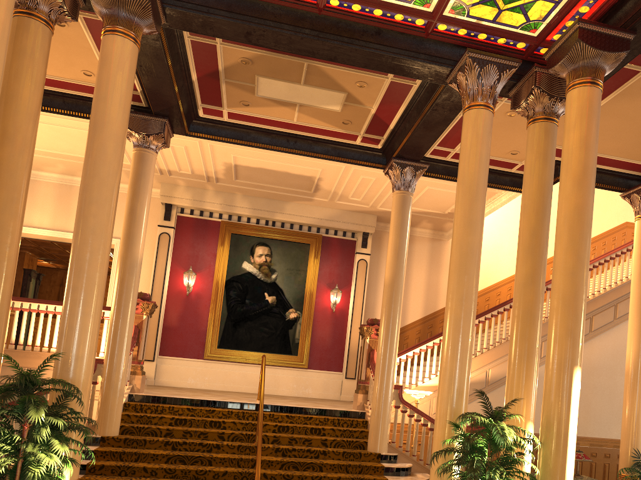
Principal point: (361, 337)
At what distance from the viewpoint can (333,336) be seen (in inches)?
548

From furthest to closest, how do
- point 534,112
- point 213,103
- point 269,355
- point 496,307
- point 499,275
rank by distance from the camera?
point 499,275 > point 269,355 > point 496,307 > point 213,103 > point 534,112

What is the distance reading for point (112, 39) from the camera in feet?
17.8

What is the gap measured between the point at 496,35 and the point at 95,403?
8.29m

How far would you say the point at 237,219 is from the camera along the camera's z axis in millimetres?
13624

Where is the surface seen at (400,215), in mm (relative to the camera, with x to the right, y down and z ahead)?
(613, -2081, 9305)

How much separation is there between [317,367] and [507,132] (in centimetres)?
740

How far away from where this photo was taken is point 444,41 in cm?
634

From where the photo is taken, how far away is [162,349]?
514 inches

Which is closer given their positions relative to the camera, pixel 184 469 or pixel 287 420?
pixel 184 469

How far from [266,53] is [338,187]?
521 centimetres

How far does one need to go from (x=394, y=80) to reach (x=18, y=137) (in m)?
4.54

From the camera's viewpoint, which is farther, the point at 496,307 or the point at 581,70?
the point at 496,307

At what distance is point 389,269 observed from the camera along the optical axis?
30.4 ft

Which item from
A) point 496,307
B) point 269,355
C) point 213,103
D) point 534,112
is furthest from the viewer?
point 269,355

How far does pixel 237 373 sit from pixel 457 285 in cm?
849

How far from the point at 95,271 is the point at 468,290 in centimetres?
386

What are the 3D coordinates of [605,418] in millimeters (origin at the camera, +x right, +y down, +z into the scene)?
(5118, 1723, 11472)

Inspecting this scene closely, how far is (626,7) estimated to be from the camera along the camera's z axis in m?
5.49

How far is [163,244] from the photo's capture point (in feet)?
42.9

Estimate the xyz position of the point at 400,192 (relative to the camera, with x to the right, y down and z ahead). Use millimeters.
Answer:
(610, -2475, 9338)

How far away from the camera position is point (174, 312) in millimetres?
13163
